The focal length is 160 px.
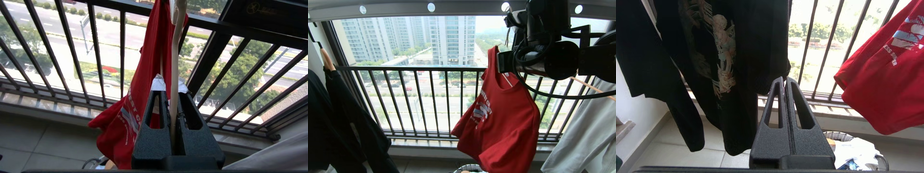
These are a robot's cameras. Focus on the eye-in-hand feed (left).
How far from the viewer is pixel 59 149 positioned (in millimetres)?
1233

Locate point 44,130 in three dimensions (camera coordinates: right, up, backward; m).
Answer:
(-0.944, -0.359, -1.292)

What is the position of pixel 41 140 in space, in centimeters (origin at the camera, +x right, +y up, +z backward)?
(-94.2, -43.2, -125.1)

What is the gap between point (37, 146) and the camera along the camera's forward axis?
1226 millimetres

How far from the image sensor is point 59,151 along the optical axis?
4.029ft

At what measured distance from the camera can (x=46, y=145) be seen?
48.63 inches

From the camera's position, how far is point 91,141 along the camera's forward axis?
1299 mm

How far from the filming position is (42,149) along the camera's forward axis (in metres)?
1.220

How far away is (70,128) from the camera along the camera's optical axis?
1.326 m

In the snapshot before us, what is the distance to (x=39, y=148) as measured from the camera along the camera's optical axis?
122.0cm

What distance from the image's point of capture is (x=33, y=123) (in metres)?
1.309
